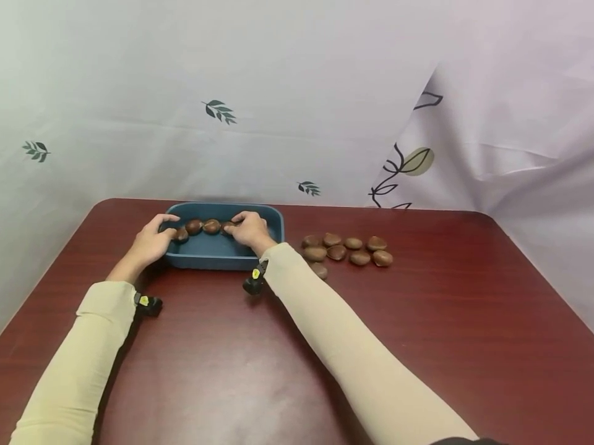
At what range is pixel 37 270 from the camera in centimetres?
45.7

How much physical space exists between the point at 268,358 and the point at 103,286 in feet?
0.913

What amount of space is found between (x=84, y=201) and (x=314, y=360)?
59.2cm

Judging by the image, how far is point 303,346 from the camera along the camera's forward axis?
465 mm

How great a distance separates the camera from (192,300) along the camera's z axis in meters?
0.498

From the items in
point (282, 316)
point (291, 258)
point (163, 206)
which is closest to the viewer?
point (291, 258)

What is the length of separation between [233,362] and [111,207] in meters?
0.487

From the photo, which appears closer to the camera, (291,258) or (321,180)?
(291,258)

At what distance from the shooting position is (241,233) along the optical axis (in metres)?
0.521

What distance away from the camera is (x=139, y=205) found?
662 mm

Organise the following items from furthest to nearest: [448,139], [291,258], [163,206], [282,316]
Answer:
1. [163,206]
2. [448,139]
3. [282,316]
4. [291,258]

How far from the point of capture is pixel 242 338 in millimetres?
459

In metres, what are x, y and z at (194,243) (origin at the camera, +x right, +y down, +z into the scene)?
(-0.219, 0.050, 0.590)

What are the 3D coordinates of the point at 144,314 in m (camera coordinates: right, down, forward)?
(-0.254, 0.170, 0.454)

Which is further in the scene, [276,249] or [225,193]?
[225,193]

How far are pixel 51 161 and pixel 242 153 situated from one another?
35.1 centimetres

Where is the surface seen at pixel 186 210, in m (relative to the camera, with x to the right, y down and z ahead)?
(-0.236, -0.029, 0.591)

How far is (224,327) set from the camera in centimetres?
46.9

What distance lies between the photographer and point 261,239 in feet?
1.646

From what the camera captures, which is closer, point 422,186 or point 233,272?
point 233,272

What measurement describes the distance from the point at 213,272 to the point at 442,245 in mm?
514

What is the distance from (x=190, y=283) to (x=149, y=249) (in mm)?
108

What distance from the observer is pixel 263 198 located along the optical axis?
27.38 inches
